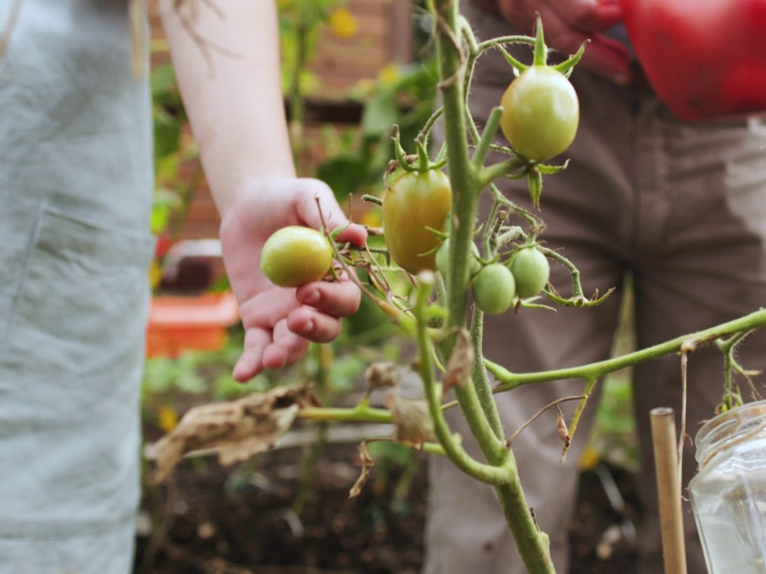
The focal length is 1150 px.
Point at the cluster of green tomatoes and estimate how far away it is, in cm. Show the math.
Location: (430, 204)
Opposite edges: (277, 284), (577, 124)
Apparent size = √((577 − 277)² + (284 − 124)²) = 340 px
Real size ≈ 16.6 cm
Depth = focal length × real size / apparent size = 1150 × 16.6 / 340 = 56.1 cm
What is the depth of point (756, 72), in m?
0.790
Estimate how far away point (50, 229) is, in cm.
101.0
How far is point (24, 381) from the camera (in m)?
1.011
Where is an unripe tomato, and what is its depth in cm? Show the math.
Location: (415, 218)
Opposite edges: (407, 269), (423, 173)
Apparent size = √((423 − 407)² + (269 − 173)²) = 97 px
Real size ≈ 5.0 cm
Depth = focal length × real size / apparent size = 1150 × 5.0 / 97 = 59.3 cm
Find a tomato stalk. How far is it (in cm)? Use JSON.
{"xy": [673, 345], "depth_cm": 61.7}
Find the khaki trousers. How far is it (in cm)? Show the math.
Location: (678, 283)
Opposite edges: (495, 569), (736, 119)
Apparent size = √((736 − 495)² + (569 − 119)²) = 510 px
Real size ≈ 56.1 cm
Depth = focal length × real size / apparent size = 1150 × 56.1 / 510 = 126.5 cm
